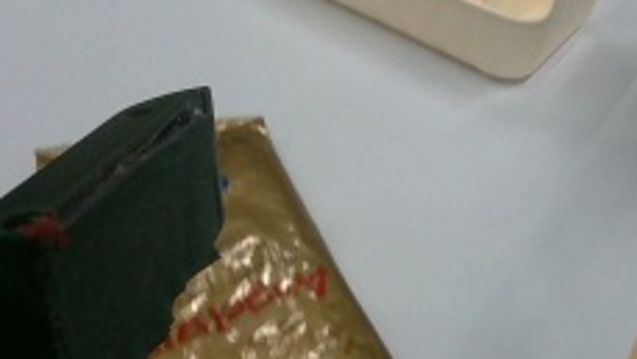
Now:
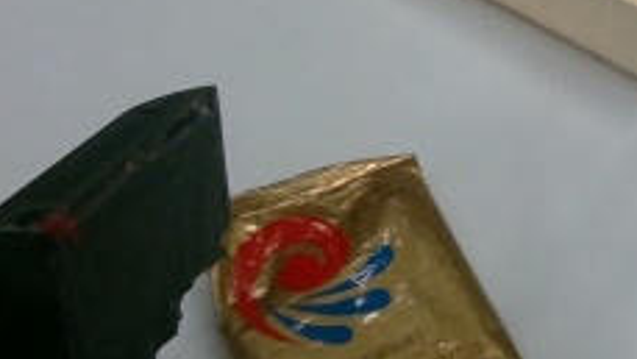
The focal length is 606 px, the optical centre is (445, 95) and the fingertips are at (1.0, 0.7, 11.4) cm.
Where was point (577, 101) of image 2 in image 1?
[420, 87]
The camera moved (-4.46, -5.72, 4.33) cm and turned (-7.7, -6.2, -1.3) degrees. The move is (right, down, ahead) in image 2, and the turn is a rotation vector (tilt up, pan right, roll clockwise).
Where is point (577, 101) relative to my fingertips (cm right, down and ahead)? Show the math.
In image 1: (420, 87)
Lens distortion: small
With the camera's turn undone = (420, 87) rotated by (7.7, 6.2, 1.3) degrees = (487, 5)
Shift in y = 5 - 101 = -96 px
Pixels from centre = 5 - 95 = -90 px
Depth = (focal length * move down - pixels from centre * move ahead) / shift = (606 * (-5.72) - (-90) * 4.33) / (-96) = (-3466.32 - (-389.7)) / (-96) = -3076.62 / (-96) = 32.0 cm
Right of the camera = (x - centre x) * depth / focal length = (577 - 445) * 32.0 / 606 = 7.0 cm
Down from the camera = (y - centre y) * depth / focal length = (101 - 95) * 32.0 / 606 = 0.3 cm
Offset = (right, down, depth) - fingertips = (7.0, 0.3, 32.0) - (1.0, 0.7, 11.4) = (6.0, -0.4, 20.6) cm
Would closing now pinch that exact spot? no
